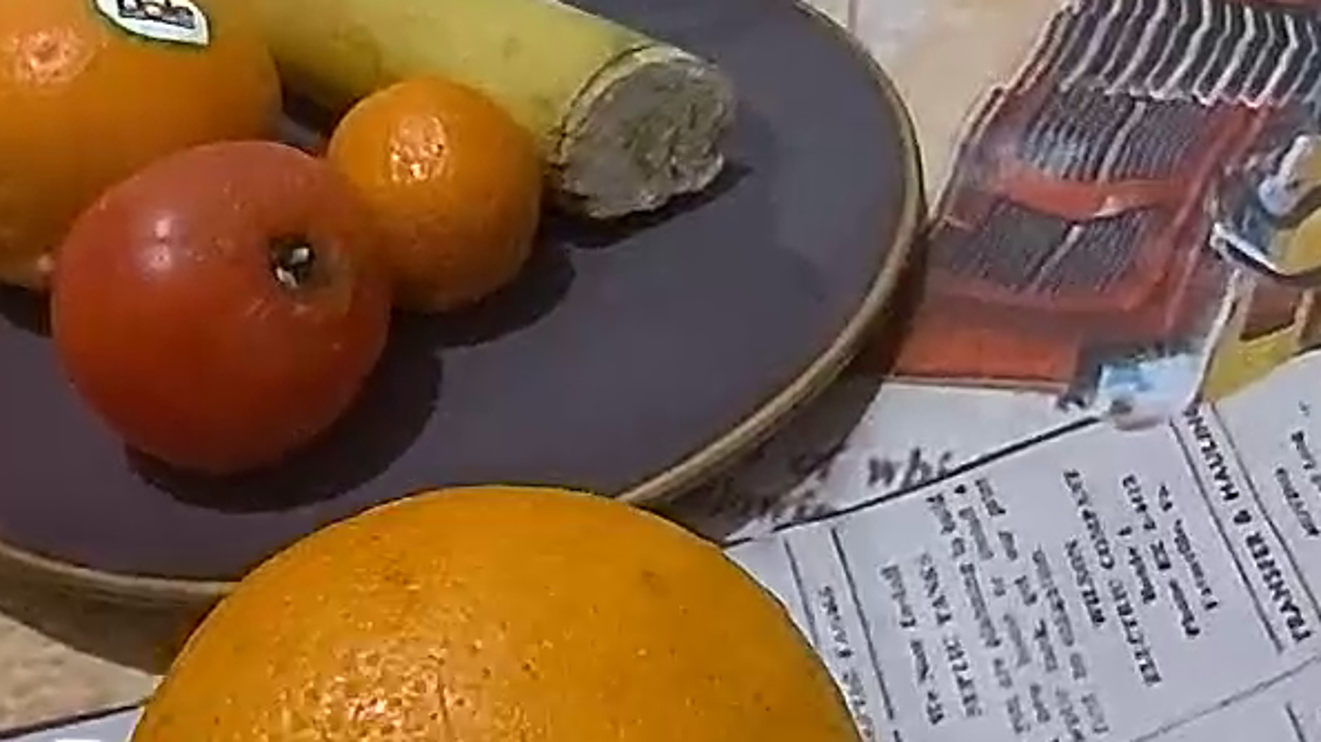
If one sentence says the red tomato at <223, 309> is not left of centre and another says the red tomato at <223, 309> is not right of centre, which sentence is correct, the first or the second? the second
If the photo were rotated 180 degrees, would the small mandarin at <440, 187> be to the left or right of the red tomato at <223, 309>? left
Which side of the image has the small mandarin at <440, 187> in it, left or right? left
